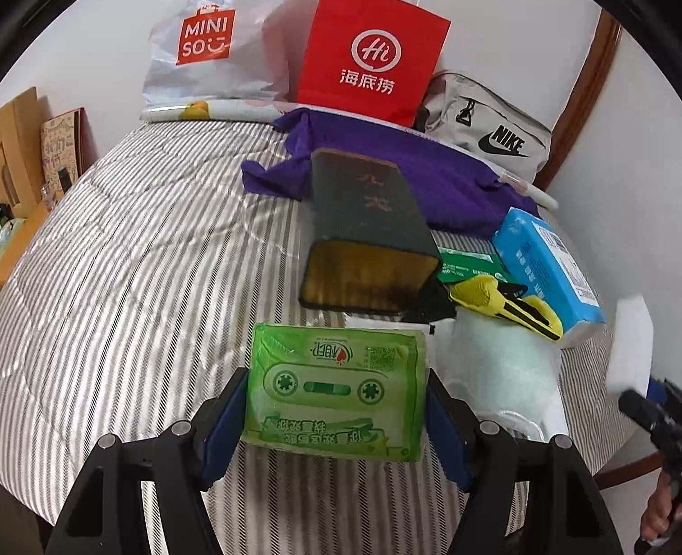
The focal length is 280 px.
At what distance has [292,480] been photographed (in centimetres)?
11.2

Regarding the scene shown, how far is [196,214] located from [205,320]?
11.1cm

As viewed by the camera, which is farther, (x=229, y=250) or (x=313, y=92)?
(x=313, y=92)

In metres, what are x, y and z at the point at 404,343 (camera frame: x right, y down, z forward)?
(0.025, 0.025, 0.103)

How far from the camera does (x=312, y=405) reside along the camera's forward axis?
9.3 cm

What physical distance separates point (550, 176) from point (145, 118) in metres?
1.011

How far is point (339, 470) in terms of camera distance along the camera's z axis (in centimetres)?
12.1

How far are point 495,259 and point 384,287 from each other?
19.6cm

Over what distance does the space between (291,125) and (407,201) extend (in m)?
0.266

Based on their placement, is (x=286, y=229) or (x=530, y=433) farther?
(x=286, y=229)

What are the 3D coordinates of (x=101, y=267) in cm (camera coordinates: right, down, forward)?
(-18.6, -1.3, 15.6)

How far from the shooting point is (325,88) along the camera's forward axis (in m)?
0.409

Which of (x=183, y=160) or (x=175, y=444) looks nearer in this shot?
(x=175, y=444)

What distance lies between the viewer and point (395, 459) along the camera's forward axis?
0.085m

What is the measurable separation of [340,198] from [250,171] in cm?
12.3

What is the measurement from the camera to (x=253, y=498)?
3.94 inches

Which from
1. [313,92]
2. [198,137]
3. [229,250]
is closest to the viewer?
[229,250]

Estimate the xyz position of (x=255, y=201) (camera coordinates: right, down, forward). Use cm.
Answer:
(-7.9, -7.2, 24.5)

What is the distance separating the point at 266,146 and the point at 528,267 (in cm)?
34.4

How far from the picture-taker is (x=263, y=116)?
363 millimetres

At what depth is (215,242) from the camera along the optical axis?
0.662ft

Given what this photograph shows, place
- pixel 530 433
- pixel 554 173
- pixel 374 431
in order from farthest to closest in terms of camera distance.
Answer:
1. pixel 554 173
2. pixel 530 433
3. pixel 374 431

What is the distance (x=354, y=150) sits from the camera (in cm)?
36.6
